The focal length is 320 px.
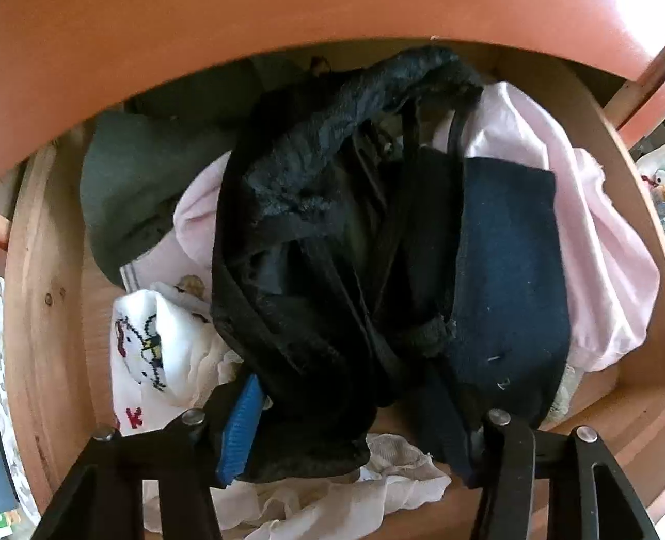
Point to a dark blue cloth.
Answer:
(508, 271)

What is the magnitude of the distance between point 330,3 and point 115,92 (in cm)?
6.2

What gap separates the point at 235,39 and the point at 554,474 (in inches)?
5.45

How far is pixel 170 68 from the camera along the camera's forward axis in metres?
0.06

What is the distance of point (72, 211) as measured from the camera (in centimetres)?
16.9

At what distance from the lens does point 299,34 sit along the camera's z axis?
0.07m

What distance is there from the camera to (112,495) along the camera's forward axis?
0.04 m

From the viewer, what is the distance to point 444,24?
6.6 centimetres

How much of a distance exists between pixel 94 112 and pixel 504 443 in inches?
5.65

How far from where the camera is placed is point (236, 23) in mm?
57

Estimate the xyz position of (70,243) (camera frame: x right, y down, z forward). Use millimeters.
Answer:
(-183, -19, 165)

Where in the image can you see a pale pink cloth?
(602,250)

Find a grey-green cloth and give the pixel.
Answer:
(131, 189)

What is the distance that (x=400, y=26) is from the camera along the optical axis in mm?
67

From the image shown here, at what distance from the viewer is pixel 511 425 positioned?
0.218ft

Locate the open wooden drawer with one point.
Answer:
[38,292]

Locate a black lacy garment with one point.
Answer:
[301,210]

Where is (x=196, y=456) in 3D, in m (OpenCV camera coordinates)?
(-0.033, 0.045, 0.062)

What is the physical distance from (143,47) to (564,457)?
5.90 inches
